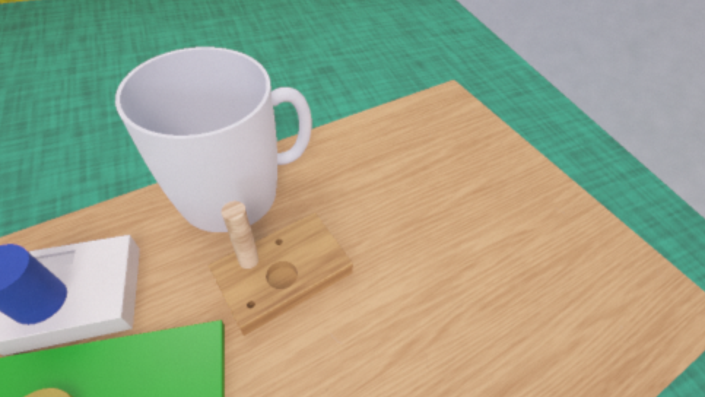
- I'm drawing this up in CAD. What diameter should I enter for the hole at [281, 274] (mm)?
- ~22 millimeters
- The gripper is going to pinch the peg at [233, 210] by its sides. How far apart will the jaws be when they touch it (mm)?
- ~14 millimeters
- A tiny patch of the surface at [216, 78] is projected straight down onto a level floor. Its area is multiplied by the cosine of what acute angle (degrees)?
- ~89 degrees
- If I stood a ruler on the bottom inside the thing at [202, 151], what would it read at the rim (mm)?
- ~105 millimeters
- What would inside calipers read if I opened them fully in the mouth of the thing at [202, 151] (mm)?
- ~92 millimeters
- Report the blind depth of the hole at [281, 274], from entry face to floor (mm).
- ~10 millimeters
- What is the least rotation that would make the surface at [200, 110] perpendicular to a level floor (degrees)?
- ~3 degrees
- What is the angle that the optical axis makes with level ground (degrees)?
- ~52 degrees
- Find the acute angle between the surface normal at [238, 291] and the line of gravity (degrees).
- ~0 degrees
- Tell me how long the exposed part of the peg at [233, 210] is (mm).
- ~61 millimeters
